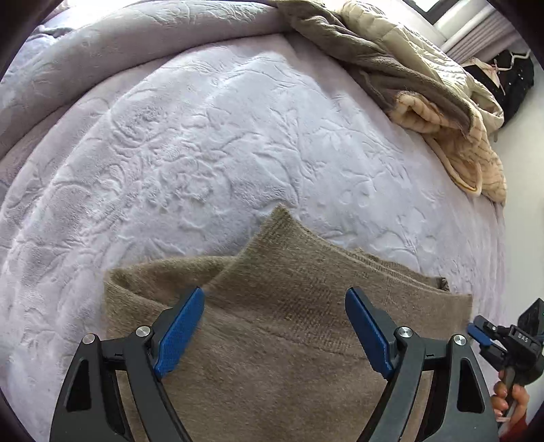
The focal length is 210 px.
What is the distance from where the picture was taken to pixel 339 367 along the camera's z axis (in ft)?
0.42

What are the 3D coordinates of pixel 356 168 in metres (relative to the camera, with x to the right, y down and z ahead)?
(0.086, -0.064, 0.198)

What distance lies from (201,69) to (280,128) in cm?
12.8

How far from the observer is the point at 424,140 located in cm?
27.6

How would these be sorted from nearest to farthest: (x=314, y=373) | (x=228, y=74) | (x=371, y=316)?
(x=371, y=316)
(x=314, y=373)
(x=228, y=74)

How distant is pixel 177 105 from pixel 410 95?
0.31 meters

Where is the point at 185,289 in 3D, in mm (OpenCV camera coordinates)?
(-54, 36, 119)

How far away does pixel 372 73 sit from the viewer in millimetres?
238

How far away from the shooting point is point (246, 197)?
154mm

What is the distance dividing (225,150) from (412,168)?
0.763 feet

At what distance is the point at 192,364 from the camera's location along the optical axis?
10.5cm

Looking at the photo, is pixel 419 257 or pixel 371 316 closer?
pixel 371 316

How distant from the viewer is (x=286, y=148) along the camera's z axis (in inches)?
6.98

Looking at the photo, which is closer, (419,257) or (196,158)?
(196,158)

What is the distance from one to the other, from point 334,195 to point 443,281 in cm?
17.5

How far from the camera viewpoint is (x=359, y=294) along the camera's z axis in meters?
0.10

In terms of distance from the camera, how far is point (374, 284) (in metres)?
0.15

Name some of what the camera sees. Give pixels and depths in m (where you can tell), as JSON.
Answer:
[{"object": "brown knitted sweater", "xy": [289, 322], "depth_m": 0.131}, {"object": "rolled lilac blanket", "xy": [101, 51]}, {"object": "pale lilac bedspread", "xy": [203, 153], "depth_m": 0.153}]
